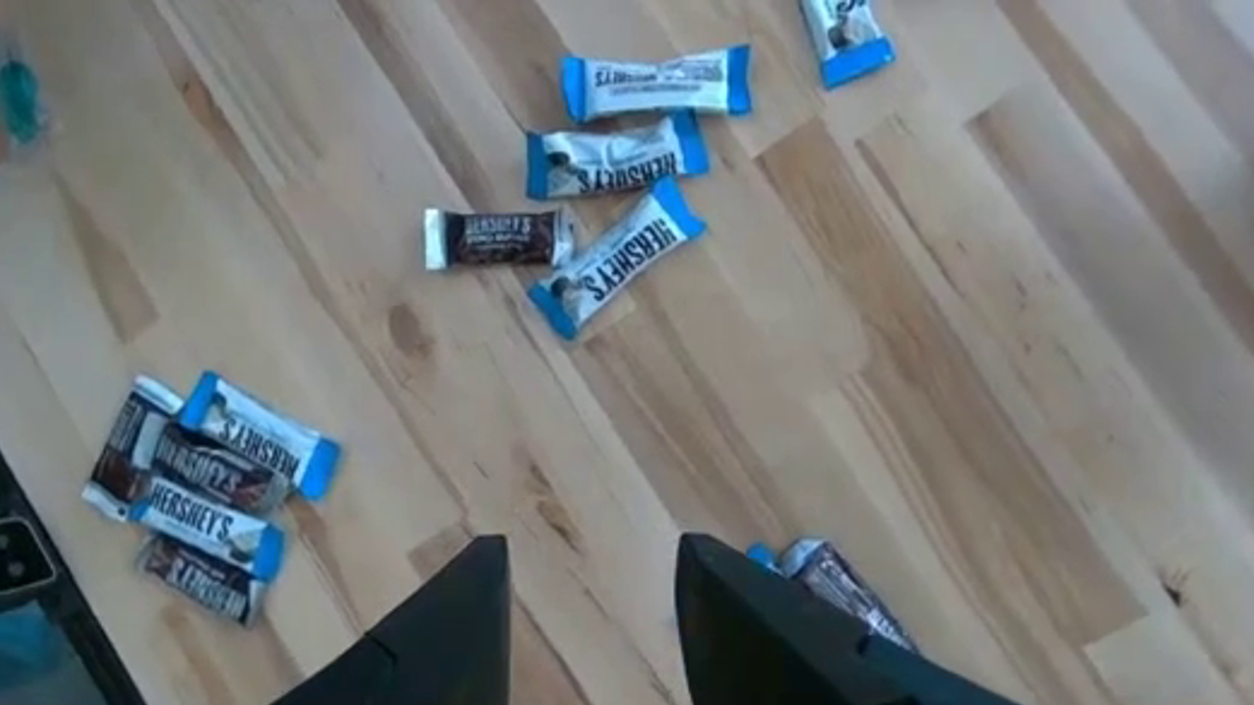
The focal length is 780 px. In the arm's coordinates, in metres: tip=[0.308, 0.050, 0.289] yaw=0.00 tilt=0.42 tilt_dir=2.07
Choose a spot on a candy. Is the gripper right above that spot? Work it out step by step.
Candy: pixel (581, 164)
Going straight down, the gripper lands at: (675, 471)
Gap right in the image ≈ -0.045 m
Gap up in the image ≈ 0.153 m
Image right, in the arm's axes = (cos(yaw), sin(yaw)) = (cos(0.00), sin(0.00)) = (1.000, 0.000)
Image up, in the arm's axes = (-sin(yaw), cos(yaw)) = (0.000, 1.000)
Move = gap right × image right + gap up × image up = -0.045 × (1.000, 0.000) + 0.153 × (0.000, 1.000) = (-0.045, 0.153) m
New position = tip + move = (0.308, 0.050) + (-0.045, 0.153) = (0.263, 0.203) m
Length of the move = √((-0.045)² + 0.153²) = 0.159 m
Lined up (within 0.02 m)? 0.159 ≥ 0.02, so no
